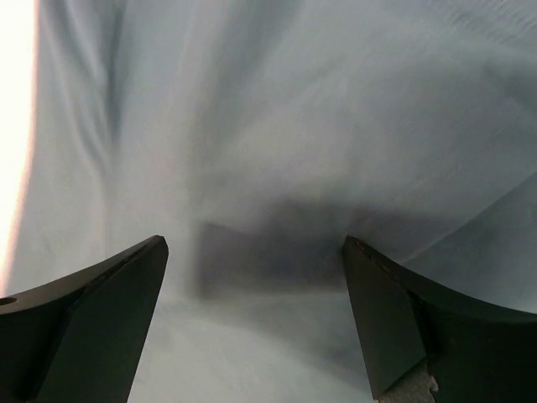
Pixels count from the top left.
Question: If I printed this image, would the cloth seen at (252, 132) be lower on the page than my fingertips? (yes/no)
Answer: no

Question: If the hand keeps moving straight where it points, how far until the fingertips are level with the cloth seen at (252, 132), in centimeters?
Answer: 4.5 centimeters

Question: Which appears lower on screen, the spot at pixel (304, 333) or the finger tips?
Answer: the spot at pixel (304, 333)

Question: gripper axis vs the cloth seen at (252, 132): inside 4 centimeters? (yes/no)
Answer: yes

